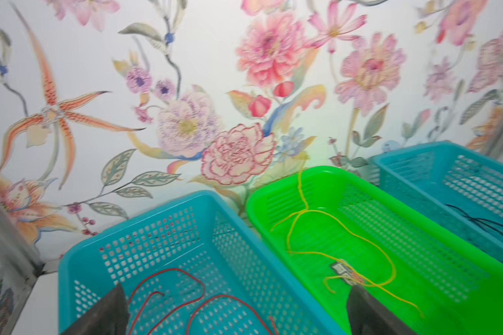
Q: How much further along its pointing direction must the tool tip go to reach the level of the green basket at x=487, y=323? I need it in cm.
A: Approx. 12.7 cm.
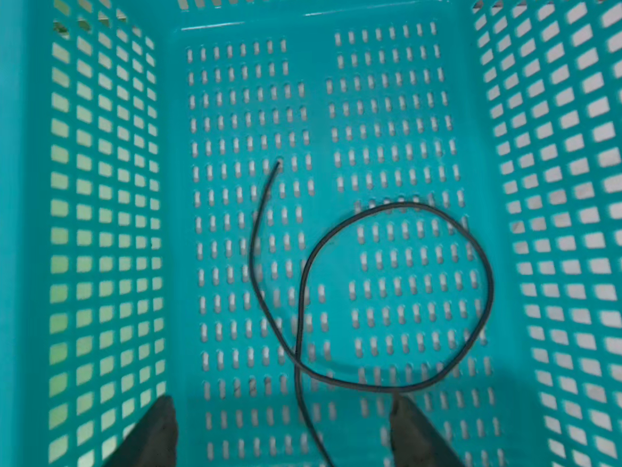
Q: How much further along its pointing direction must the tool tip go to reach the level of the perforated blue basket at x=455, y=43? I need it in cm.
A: Approx. 19.9 cm.
